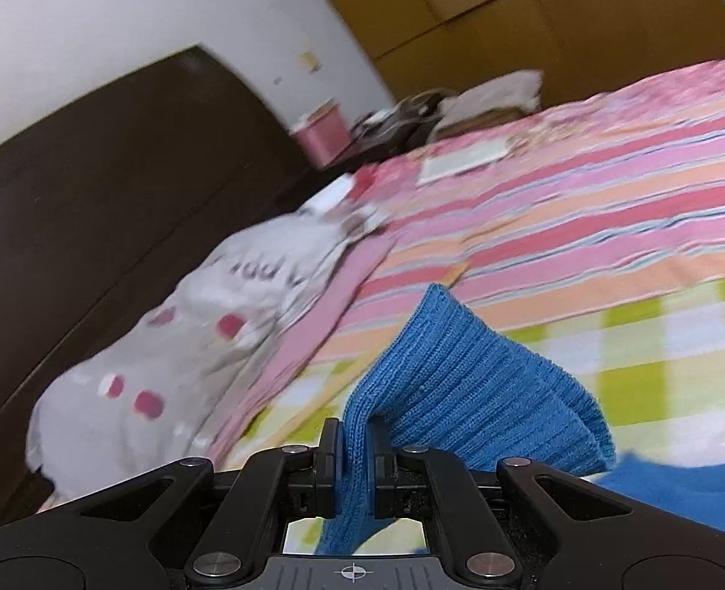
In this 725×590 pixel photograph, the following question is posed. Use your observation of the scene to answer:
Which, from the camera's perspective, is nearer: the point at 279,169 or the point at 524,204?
the point at 524,204

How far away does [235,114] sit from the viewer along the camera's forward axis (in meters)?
1.207

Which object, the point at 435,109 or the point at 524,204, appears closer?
the point at 524,204

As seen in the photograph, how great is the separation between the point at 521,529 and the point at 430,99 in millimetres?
1631

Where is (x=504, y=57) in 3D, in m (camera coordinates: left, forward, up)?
(-0.625, 1.800, 1.047)

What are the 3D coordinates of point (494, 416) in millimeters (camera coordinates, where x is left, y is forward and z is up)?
(-41, 136, -37)

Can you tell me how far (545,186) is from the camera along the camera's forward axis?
2.193 feet

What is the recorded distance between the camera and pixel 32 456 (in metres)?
0.569

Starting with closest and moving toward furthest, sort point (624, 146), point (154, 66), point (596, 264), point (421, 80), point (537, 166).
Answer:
1. point (596, 264)
2. point (624, 146)
3. point (537, 166)
4. point (154, 66)
5. point (421, 80)

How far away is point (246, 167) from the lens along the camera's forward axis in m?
1.186

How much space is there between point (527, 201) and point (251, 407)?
1.600 feet

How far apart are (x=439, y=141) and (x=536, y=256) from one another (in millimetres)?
730

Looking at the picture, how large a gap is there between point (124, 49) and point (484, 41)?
4.800ft

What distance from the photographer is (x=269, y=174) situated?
1.241 meters

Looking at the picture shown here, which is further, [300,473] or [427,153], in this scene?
[427,153]

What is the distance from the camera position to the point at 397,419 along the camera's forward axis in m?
0.137

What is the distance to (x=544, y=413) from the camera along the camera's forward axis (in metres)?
0.134

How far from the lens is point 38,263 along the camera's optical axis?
29.20 inches

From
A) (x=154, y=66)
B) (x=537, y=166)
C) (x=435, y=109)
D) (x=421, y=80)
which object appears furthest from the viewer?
(x=421, y=80)

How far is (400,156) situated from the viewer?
1.214 metres

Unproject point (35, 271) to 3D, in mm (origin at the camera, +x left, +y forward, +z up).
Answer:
(624, 734, 52)

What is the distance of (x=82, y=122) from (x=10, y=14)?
45.7 centimetres

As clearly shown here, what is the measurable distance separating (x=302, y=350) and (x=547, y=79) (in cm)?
177.7
